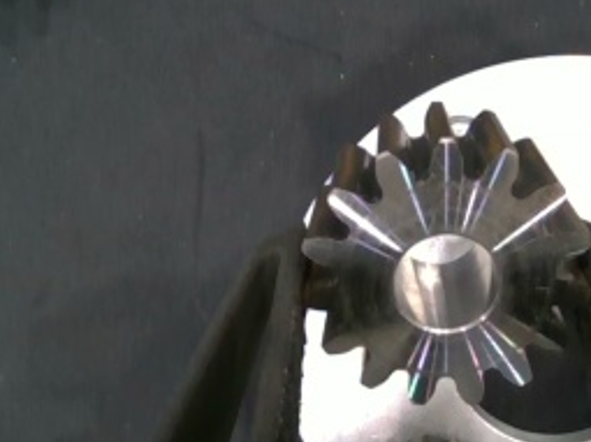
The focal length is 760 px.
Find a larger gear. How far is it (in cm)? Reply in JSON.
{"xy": [462, 225], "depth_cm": 10.4}
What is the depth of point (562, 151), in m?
0.172
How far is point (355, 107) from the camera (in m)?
0.185
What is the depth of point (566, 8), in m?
0.174
